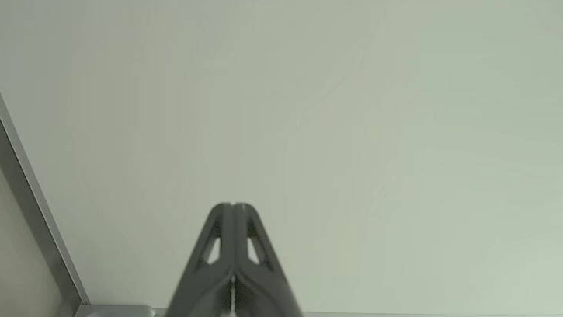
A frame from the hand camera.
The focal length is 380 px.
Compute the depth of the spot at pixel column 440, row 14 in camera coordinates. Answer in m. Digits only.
0.535
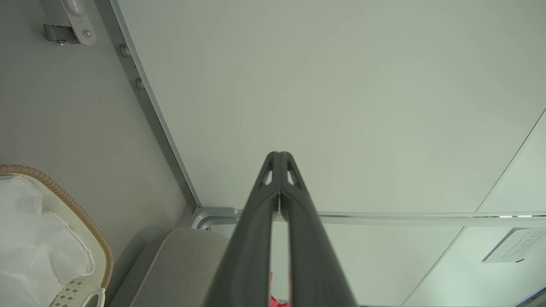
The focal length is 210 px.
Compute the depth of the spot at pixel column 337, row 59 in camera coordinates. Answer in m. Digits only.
0.511
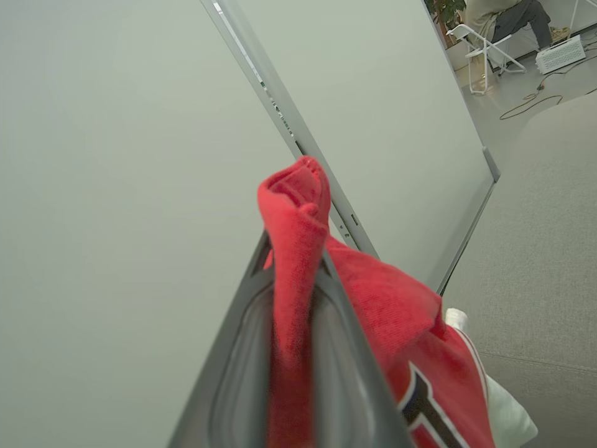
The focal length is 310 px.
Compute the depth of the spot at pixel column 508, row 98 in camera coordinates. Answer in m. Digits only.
2.611
